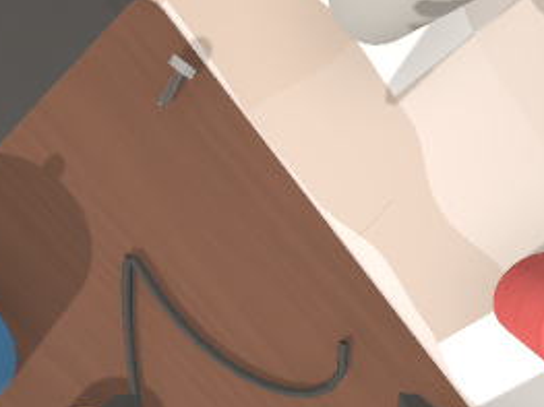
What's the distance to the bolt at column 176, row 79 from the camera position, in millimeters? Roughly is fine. 200 mm.
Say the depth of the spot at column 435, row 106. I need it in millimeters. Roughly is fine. 205 mm.
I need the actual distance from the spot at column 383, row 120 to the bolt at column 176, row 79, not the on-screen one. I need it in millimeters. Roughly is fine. 101 mm.
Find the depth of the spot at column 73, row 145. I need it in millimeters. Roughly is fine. 214 mm.
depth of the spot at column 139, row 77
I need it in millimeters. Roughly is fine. 209 mm.
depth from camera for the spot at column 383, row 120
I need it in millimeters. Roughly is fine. 206 mm.
